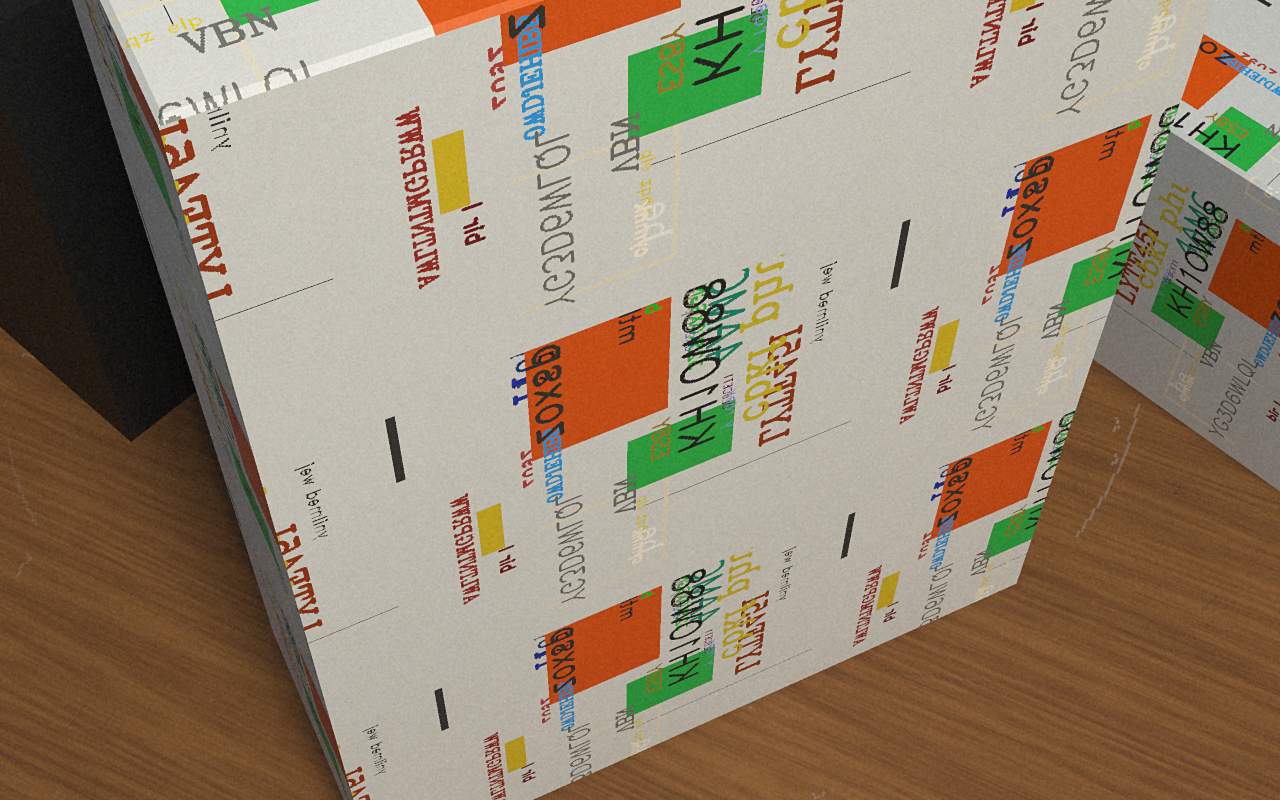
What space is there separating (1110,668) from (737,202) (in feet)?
0.586

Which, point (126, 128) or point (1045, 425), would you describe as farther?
point (1045, 425)

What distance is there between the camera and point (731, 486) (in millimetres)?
304

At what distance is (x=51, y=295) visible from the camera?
1.257ft

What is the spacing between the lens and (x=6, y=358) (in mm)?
426

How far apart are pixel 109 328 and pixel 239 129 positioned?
200 millimetres

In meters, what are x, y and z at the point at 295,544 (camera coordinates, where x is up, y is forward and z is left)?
(-0.020, 0.260, 0.048)

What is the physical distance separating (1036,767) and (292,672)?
147mm

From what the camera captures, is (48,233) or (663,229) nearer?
(663,229)

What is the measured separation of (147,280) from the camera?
38.5 centimetres

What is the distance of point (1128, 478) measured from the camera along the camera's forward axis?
1.342 ft

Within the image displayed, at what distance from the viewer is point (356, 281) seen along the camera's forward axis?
0.224 metres

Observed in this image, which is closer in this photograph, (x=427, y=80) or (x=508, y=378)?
(x=427, y=80)

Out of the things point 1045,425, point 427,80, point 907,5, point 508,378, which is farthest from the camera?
point 1045,425

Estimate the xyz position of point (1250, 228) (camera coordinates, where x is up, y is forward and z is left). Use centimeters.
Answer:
(3.3, 36.6, -11.8)

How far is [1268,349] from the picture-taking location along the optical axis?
1.255 feet

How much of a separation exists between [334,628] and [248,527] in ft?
0.152

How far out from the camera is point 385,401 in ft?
0.802

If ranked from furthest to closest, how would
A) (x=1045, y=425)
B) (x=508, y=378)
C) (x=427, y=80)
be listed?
(x=1045, y=425) > (x=508, y=378) > (x=427, y=80)

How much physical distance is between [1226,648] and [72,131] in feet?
0.814

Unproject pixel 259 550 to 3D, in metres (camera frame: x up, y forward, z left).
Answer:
(-0.025, 0.315, 0.064)

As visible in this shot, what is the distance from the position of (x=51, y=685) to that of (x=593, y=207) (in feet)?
0.659

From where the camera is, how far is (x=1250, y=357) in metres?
0.388
